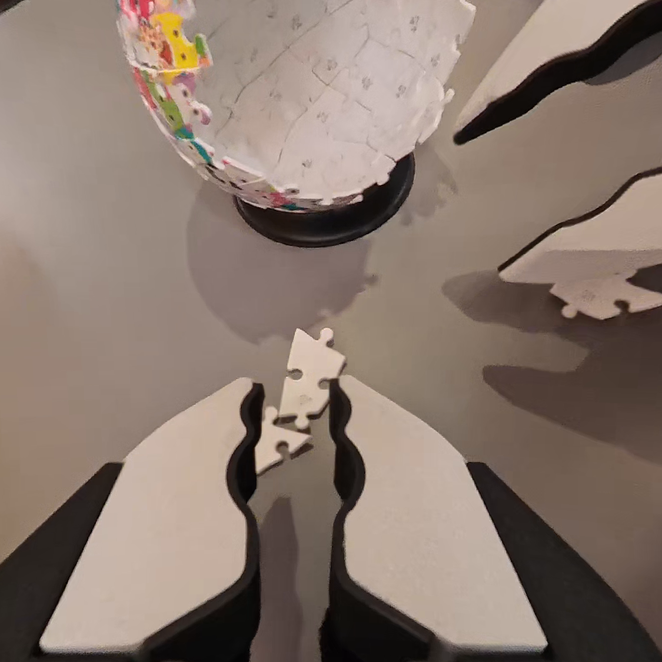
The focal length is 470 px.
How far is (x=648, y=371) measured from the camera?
191 millimetres

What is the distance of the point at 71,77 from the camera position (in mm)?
318

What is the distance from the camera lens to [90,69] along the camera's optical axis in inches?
12.63

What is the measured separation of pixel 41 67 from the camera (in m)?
0.326

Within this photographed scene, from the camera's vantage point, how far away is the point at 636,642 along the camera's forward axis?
5.9 centimetres

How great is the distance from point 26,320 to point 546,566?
0.245 meters

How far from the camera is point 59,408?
20.2 centimetres

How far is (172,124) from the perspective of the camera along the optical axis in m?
0.178

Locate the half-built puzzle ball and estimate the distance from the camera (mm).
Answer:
(286, 37), 257 mm

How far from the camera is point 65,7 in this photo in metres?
0.356

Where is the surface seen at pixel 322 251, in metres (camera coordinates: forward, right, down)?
(0.234, -0.005, -0.033)

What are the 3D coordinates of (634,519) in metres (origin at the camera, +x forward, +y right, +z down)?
(0.162, 0.105, 0.068)
